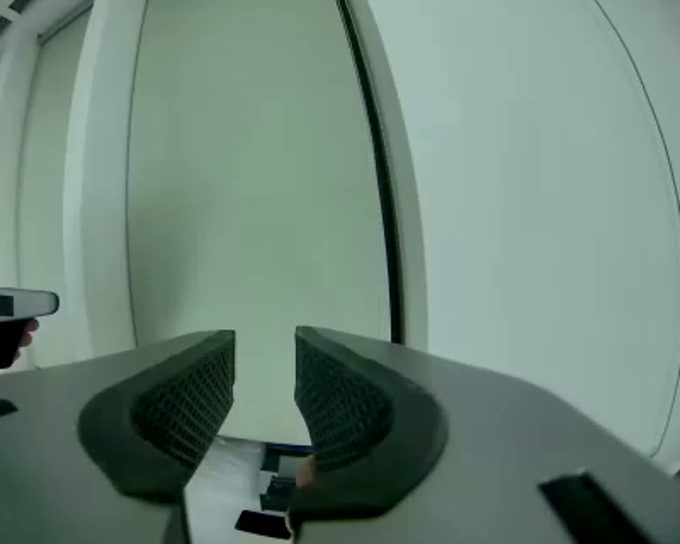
Operator: More than 0.34 meters between the camera and the point at (170, 277)? (Y/N)
Robot: Y
Operator: What's the camera-distance offset of the point at (94, 344) beyond the point at (434, 14) in m? Number only.
Robot: 0.105
Operator: What's the depth to the point at (216, 415) in m? Number only.
Robot: 0.102
Operator: Which one is more in the foreground, the point at (243, 444) or the point at (381, 16)?
Robot: point at (381, 16)
Operator: Could you estimate how far the point at (359, 75) is from the camera in m? Number only.
Robot: 0.588
